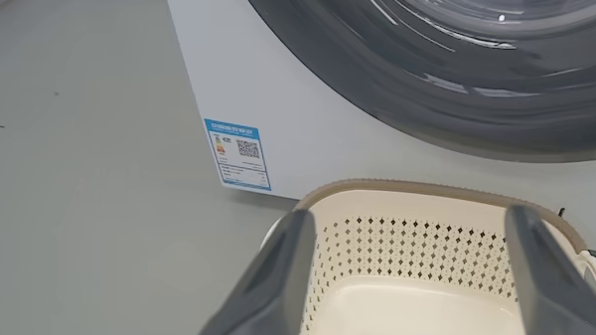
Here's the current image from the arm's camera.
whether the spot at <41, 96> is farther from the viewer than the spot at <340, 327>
yes
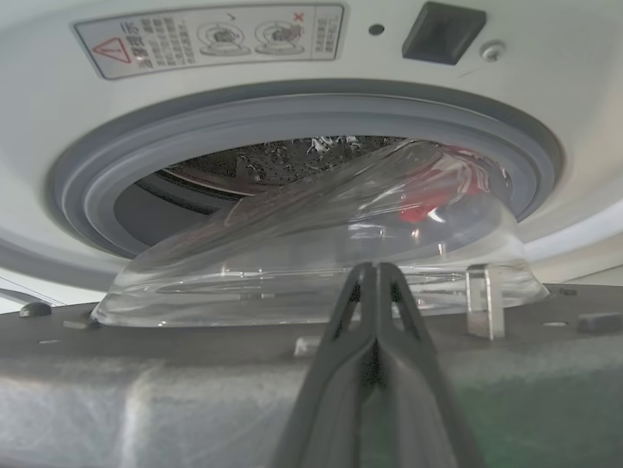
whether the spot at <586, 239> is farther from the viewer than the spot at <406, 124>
yes
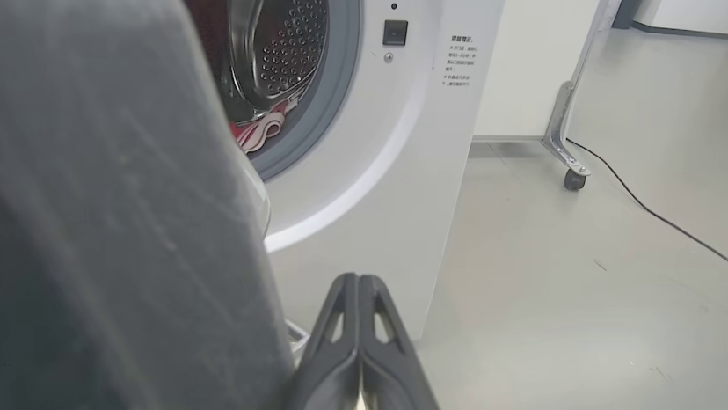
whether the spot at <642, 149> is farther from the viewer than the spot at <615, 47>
no
